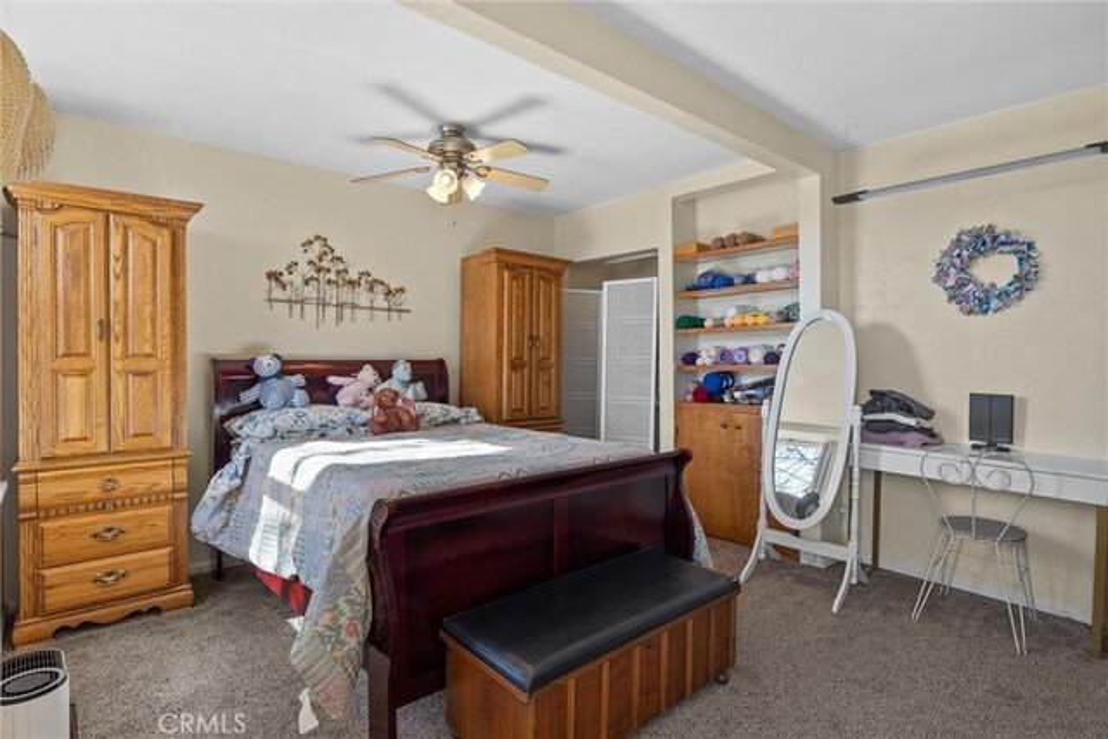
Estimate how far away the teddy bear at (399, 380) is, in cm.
440.2
